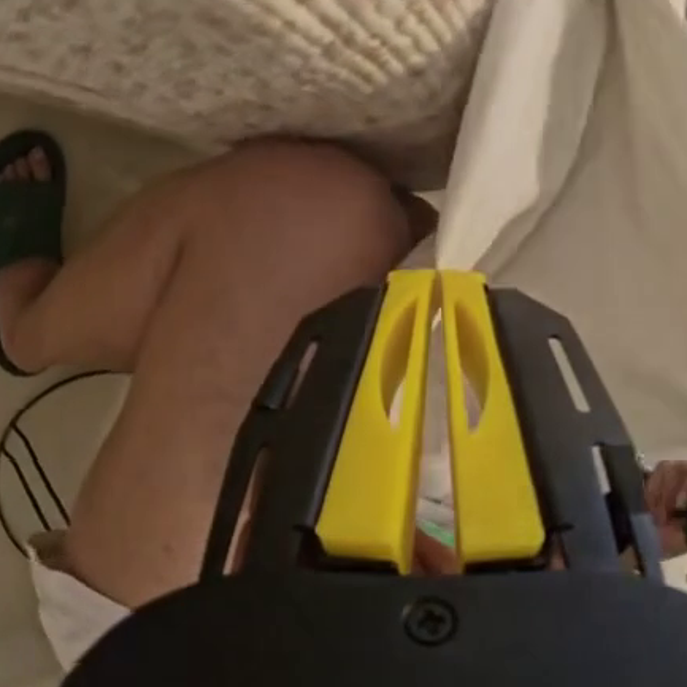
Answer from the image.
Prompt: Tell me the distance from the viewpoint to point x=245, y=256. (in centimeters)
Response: 26.0 cm.

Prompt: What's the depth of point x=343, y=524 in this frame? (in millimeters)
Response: 70 mm.

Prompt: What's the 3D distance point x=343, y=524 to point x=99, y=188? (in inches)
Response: 23.8 in.

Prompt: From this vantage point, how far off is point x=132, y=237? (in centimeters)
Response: 30.2 cm.

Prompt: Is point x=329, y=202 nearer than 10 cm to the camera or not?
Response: No.

